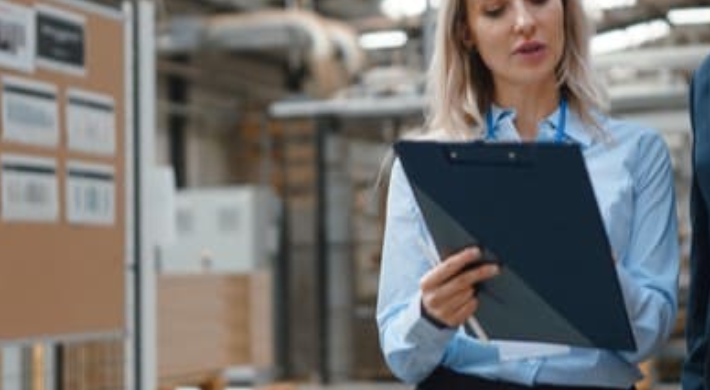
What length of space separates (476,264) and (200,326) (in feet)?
20.2

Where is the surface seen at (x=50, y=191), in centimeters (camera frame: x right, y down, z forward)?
(-123, -2, 528)

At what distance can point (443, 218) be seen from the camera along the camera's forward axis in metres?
1.70

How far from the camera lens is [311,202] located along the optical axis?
15599 millimetres

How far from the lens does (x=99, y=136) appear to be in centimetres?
569

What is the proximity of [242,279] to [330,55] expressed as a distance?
9008 mm

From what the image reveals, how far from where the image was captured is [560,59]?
1958 mm

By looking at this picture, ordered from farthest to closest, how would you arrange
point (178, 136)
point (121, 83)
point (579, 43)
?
point (178, 136) → point (121, 83) → point (579, 43)

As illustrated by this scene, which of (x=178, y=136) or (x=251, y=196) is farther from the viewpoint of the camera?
(x=178, y=136)

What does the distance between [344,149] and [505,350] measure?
1348 cm

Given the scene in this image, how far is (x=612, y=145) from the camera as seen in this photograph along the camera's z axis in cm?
186

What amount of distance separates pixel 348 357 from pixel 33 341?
386 inches

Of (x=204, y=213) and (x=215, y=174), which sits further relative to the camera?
(x=215, y=174)

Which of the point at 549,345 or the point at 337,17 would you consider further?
the point at 337,17

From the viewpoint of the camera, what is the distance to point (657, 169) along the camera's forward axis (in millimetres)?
1853

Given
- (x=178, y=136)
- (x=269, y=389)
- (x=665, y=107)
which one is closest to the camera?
(x=269, y=389)

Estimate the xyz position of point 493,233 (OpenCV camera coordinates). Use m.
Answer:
(0.18, 0.05, 1.67)

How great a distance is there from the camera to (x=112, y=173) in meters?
5.77

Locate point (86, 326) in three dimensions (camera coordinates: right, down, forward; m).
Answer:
(-1.13, 0.56, 5.56)

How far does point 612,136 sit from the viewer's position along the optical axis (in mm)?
1875

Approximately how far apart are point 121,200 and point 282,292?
30.8 ft

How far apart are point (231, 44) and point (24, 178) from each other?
11.9 m

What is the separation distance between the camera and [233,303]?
8081mm
